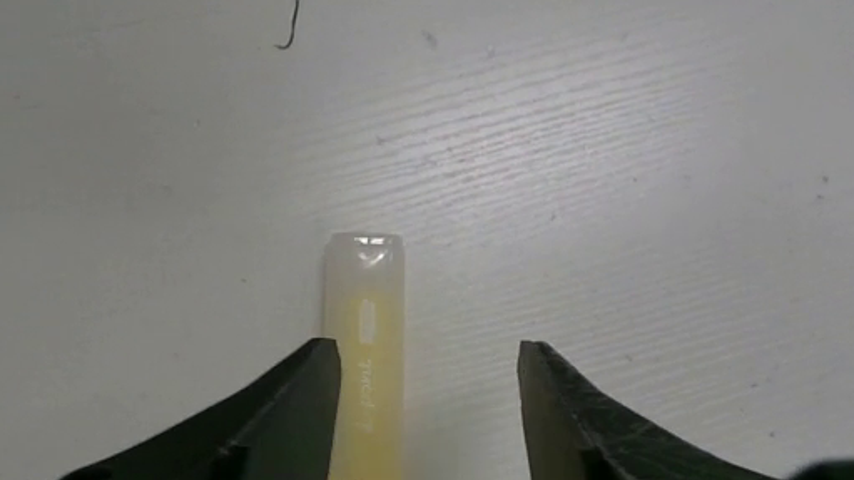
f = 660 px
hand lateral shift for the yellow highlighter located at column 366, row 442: Left 0.019m
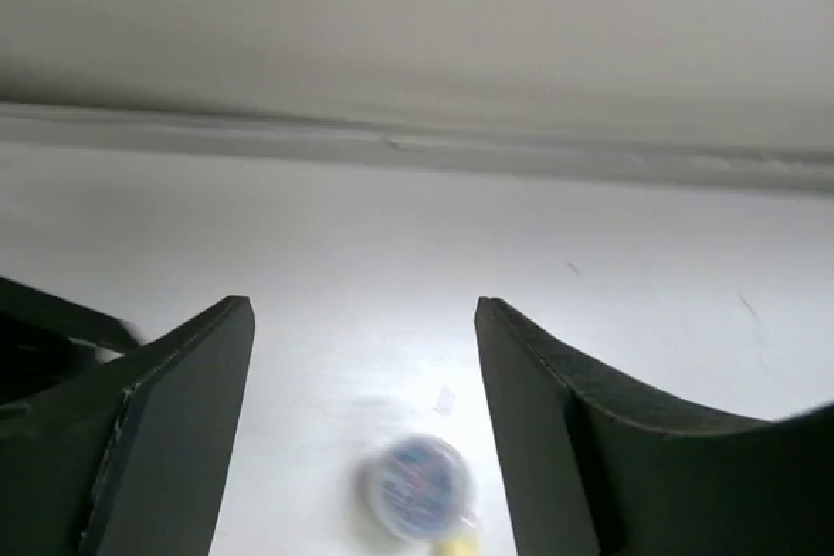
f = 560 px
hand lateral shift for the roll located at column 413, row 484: Right 0.024m
